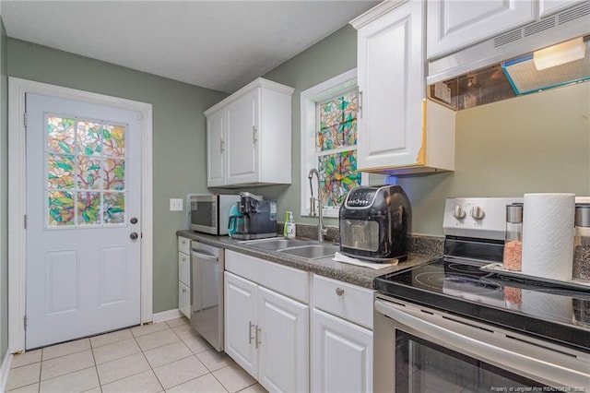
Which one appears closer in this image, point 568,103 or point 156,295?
point 568,103

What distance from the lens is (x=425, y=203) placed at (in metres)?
1.58

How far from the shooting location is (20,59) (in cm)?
220

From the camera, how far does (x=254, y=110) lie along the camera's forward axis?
2.32m

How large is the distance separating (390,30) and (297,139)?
1.14 m

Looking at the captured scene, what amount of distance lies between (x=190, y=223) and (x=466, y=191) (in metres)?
2.48

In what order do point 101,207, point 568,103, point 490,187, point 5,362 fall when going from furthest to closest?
point 101,207 > point 5,362 > point 490,187 > point 568,103

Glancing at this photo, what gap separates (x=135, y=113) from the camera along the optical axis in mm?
2703

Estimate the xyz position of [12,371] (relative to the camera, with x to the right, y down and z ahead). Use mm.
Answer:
(-1927, 1192, 1975)

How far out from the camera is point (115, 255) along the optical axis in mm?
2586

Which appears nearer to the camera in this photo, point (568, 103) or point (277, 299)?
point (568, 103)

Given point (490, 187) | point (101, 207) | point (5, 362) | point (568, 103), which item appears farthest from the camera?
point (101, 207)

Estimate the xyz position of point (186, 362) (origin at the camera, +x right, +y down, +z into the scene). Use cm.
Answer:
(-78, 119, 208)

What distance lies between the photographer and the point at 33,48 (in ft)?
7.38

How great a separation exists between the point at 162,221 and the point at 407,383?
2508 millimetres

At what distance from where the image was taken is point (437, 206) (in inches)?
60.1

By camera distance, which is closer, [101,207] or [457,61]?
[457,61]

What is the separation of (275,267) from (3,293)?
197 cm

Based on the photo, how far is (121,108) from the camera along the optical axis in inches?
104

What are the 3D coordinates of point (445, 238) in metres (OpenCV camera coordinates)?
(0.75, 0.21, 1.43)

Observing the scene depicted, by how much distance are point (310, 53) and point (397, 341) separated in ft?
6.86

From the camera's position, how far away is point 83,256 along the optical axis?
2.44 meters

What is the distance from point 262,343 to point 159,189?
185 cm
